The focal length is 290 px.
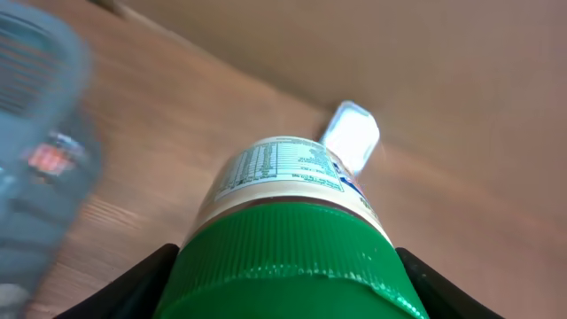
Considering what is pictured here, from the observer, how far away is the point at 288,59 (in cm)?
63.1

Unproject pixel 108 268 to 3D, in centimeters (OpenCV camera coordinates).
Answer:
(-28.8, 17.7, 46.7)

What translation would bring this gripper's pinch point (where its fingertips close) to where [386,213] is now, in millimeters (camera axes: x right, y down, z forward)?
(236, 90, 565)

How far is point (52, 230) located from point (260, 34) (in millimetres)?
506

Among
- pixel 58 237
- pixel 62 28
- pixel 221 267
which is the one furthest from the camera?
pixel 58 237

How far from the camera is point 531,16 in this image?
0.403 metres

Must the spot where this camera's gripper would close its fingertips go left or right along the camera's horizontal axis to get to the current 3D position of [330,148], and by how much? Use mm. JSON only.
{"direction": "right", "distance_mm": 99}

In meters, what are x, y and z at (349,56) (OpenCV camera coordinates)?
(0.128, -0.204, 0.566)

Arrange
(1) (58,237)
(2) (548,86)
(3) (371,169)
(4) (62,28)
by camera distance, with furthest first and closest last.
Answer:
(3) (371,169) > (2) (548,86) > (1) (58,237) > (4) (62,28)

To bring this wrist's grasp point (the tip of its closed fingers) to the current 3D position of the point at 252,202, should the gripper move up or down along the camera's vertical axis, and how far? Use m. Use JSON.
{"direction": "up", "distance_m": 0.023}

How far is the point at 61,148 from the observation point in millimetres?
460

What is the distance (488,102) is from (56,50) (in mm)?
673

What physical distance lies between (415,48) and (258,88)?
0.345 m

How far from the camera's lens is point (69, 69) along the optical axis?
279mm

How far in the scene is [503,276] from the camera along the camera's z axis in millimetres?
692

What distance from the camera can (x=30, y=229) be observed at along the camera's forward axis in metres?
0.429

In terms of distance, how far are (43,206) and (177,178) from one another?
20.5 centimetres

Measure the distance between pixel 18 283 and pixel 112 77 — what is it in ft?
1.284

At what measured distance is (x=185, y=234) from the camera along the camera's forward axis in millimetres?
520

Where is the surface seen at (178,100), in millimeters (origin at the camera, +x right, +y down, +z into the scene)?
(-226, -127, 613)

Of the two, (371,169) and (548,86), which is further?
(371,169)

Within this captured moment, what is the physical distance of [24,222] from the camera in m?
0.430

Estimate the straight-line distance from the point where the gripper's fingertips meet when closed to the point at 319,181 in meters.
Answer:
0.032

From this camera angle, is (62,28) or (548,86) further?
(548,86)

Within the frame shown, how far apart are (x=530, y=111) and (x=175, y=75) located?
709 millimetres

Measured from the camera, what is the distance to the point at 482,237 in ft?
2.357
